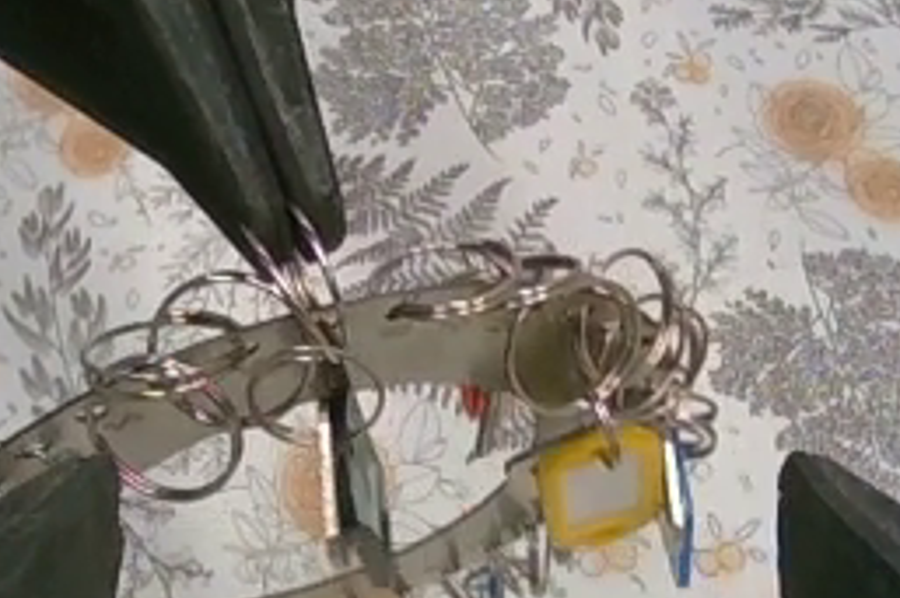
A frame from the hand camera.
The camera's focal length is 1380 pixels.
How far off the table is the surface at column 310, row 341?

Its height is 28cm.

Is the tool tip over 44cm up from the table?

No.

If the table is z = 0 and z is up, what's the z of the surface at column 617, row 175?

It's 0cm up.

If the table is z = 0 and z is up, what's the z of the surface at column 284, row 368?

It's 28cm up.

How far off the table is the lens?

It's 44cm up.

